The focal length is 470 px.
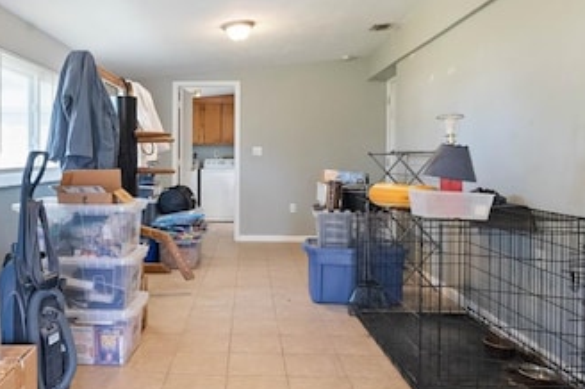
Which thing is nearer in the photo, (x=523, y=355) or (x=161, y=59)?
(x=523, y=355)

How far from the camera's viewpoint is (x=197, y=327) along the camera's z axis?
3.02 metres

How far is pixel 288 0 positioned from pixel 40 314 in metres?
2.73

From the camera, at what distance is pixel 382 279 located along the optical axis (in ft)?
12.1

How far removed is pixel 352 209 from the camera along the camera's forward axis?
3926 millimetres

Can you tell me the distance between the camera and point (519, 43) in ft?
9.33

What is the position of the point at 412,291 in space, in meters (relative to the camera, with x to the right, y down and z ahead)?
(0.93, 0.78, 4.08)

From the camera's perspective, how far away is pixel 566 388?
2.40 m

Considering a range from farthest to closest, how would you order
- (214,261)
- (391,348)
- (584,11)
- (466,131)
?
1. (214,261)
2. (466,131)
3. (391,348)
4. (584,11)

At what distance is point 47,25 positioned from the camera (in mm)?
3478

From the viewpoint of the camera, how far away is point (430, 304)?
3.75 meters

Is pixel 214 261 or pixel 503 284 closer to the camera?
pixel 503 284

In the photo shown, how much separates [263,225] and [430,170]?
3.87m

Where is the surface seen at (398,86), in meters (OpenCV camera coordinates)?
(1.07, -1.16, 5.15)

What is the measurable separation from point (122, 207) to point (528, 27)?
95.6 inches

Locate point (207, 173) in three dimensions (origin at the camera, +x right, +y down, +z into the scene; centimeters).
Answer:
(-143, -35, 750)

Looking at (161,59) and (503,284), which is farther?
(161,59)

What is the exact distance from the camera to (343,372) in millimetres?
2502

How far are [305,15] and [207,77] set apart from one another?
2.47m

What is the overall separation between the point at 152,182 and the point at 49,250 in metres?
2.91

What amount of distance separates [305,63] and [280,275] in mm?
2895

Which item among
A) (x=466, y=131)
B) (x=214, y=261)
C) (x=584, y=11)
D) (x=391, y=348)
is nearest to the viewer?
(x=584, y=11)

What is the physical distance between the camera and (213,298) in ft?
12.0
